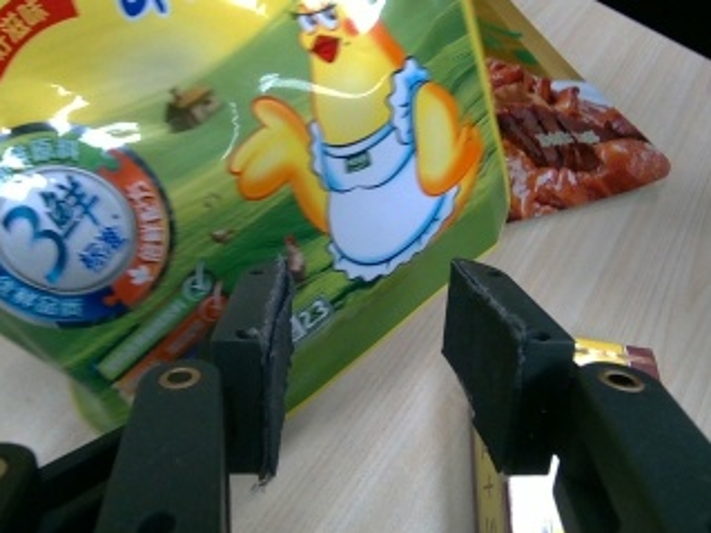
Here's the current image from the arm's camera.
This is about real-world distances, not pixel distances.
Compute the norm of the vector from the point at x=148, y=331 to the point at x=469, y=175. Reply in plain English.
104 millimetres or so.

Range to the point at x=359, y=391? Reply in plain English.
Roughly 169 millimetres from the viewpoint.

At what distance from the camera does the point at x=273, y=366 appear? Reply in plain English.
77 millimetres, roughly.

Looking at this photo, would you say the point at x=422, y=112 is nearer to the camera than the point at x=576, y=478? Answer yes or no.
No.

